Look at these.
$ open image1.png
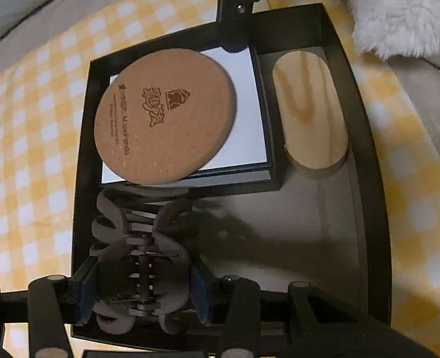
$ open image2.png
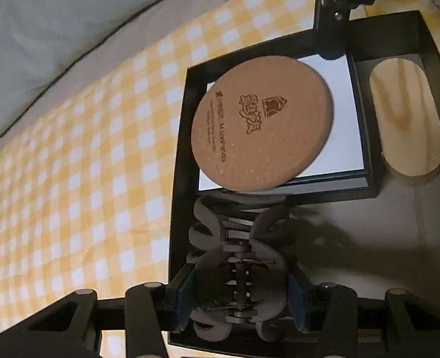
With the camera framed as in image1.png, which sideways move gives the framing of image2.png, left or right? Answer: left
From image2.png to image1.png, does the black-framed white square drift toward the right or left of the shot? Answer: left
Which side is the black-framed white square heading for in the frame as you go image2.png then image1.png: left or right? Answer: left
